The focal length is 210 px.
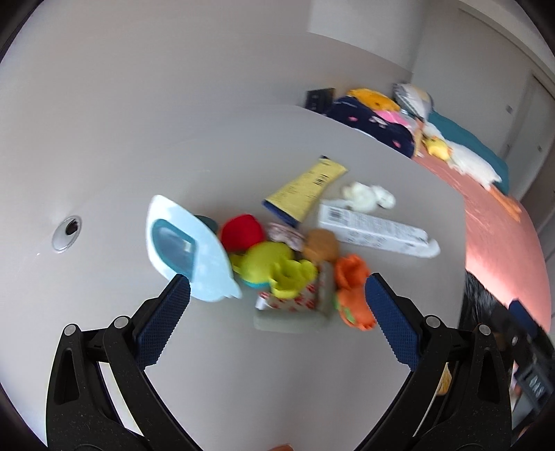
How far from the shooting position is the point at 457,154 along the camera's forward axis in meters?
1.075

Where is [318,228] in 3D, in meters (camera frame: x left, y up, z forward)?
(-0.041, -0.006, 0.221)

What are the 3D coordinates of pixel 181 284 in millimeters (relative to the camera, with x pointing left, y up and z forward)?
(48, -31, 95)

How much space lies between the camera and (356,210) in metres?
0.261

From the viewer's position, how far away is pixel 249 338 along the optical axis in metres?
0.156

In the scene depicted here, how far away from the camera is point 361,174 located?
32.9 centimetres

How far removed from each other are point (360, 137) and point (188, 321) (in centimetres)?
47.0

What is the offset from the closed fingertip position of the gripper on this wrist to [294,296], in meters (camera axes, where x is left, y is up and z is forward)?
(-0.012, -0.022, 0.028)

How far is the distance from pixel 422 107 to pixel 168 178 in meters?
1.928

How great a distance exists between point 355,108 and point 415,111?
131.3 cm

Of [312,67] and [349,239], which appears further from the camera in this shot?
[312,67]

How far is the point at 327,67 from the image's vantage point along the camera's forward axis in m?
0.514

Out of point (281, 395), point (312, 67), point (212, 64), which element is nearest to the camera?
point (281, 395)

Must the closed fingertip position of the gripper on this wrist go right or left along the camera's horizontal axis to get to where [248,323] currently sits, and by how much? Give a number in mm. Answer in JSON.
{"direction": "left", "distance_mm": 26}

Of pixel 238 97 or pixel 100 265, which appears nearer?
pixel 100 265

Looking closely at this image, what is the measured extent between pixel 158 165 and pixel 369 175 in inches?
13.49

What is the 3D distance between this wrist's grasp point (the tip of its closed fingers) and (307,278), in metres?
0.049

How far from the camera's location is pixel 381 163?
1.200ft

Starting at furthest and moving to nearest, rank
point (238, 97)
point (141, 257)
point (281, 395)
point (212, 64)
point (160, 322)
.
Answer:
1. point (238, 97)
2. point (212, 64)
3. point (141, 257)
4. point (281, 395)
5. point (160, 322)

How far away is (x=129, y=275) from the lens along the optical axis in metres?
0.173

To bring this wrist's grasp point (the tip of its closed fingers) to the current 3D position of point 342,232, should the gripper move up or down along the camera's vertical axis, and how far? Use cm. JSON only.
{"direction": "up", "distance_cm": 2.4}

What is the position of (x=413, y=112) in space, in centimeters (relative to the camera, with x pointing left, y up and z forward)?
(-111.5, 90.5, 134.4)

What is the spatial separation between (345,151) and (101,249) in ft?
1.365

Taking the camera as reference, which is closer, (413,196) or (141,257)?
(141,257)

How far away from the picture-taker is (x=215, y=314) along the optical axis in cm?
16.6

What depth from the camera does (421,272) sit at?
0.705 ft

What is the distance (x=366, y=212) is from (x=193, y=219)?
0.210 meters
